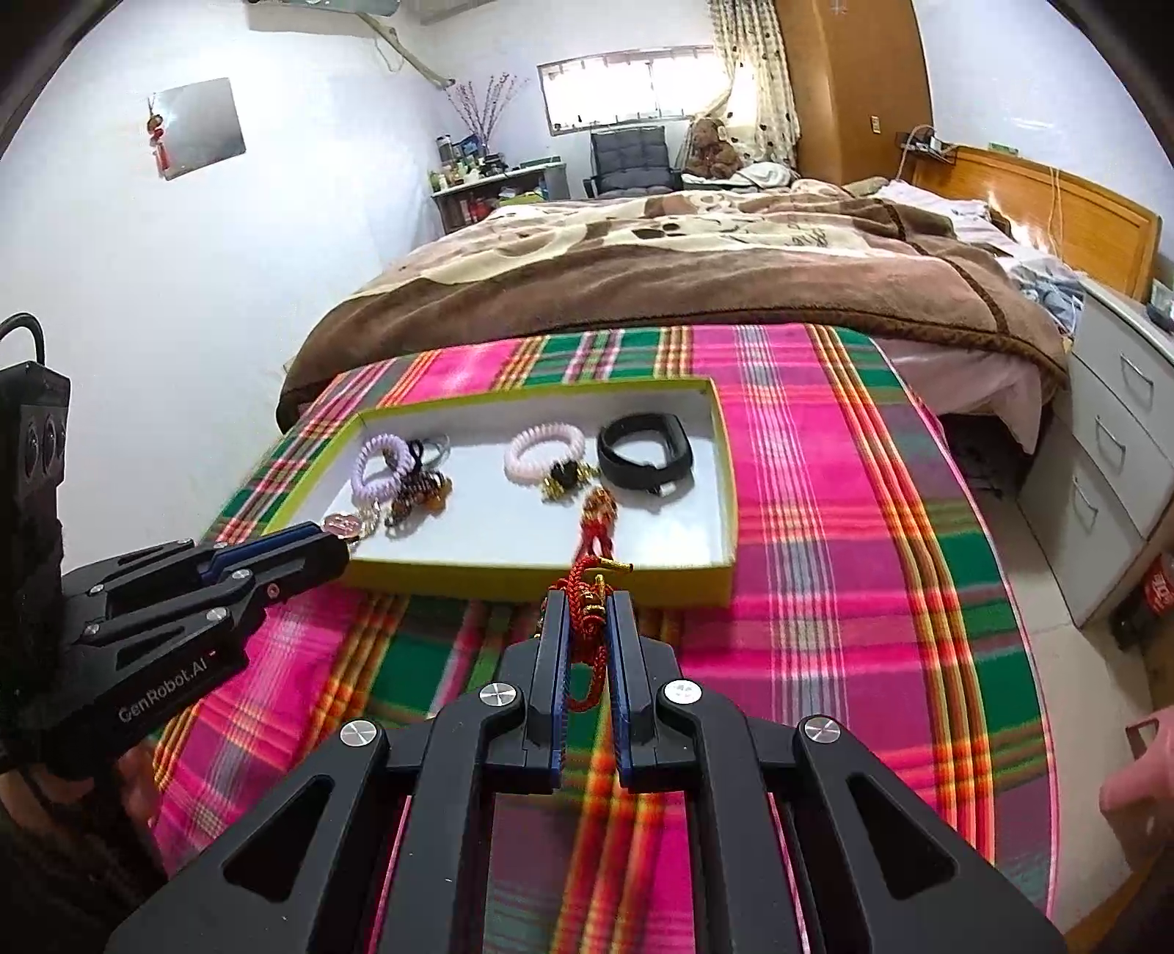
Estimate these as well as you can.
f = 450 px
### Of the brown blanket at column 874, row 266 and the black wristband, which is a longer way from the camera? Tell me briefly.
The brown blanket lies farther out.

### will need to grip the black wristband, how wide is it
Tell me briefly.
Close to 5.4 cm.

